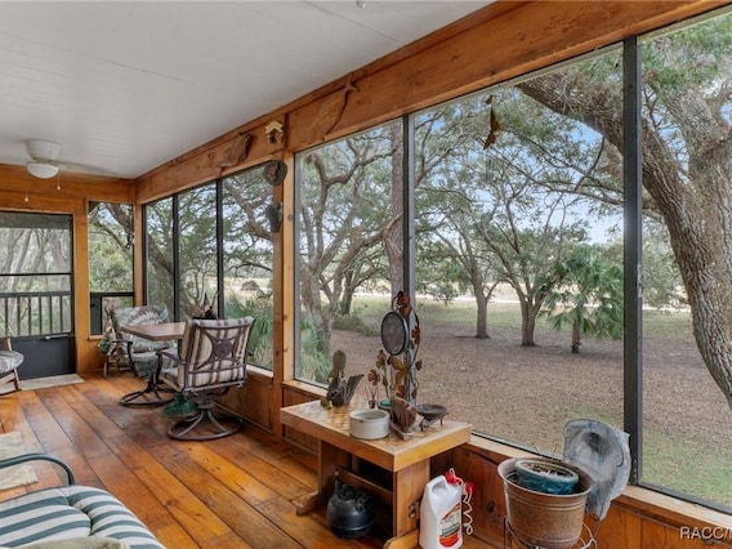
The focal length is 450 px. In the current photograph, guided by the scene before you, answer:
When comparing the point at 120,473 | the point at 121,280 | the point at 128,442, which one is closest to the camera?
the point at 120,473

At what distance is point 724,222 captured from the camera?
197cm

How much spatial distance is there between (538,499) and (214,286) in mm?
3941

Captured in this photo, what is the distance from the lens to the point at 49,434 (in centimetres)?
357

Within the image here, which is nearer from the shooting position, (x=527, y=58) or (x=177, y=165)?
(x=527, y=58)

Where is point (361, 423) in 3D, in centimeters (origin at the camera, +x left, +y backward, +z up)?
(2, -206, -68)

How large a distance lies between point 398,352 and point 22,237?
5.41 meters

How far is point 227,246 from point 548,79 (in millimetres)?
3350

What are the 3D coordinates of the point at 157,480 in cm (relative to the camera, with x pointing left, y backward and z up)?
(129, -278, -128)

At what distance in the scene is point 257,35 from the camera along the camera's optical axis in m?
2.35

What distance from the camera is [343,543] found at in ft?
7.02

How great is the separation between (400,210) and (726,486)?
2.65 metres

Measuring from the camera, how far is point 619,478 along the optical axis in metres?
1.59

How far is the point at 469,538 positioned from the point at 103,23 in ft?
10.1

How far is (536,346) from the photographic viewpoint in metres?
2.61

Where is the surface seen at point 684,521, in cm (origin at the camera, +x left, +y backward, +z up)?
(-111, -157, -86)

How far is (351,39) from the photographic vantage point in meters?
2.40

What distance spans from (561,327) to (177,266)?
453 cm

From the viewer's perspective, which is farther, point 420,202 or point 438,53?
point 420,202

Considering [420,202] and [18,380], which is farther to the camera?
[18,380]

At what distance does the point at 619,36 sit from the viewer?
1775mm

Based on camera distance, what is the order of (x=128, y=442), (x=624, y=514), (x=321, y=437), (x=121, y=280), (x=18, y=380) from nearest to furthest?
1. (x=624, y=514)
2. (x=321, y=437)
3. (x=128, y=442)
4. (x=18, y=380)
5. (x=121, y=280)

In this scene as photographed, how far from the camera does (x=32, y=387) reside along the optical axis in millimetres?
5010
